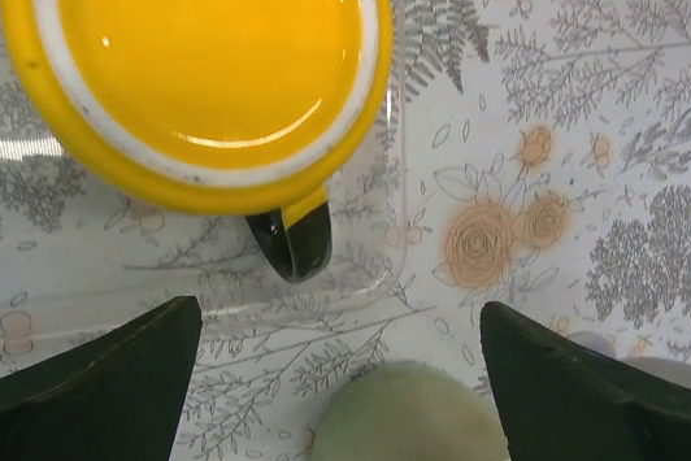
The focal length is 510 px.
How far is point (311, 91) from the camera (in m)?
0.113
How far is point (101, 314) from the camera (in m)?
0.187
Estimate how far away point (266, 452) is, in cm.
22.5
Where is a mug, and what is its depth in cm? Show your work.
Position in the image: (207, 70)
Edge pixels: (38, 109), (377, 109)
Size in the image = 377 − 38 = 339 px
Physical size ≈ 7.1 cm
Depth = focal length × physical size / size in the image = 510 × 7.1 / 339 = 10.7 cm
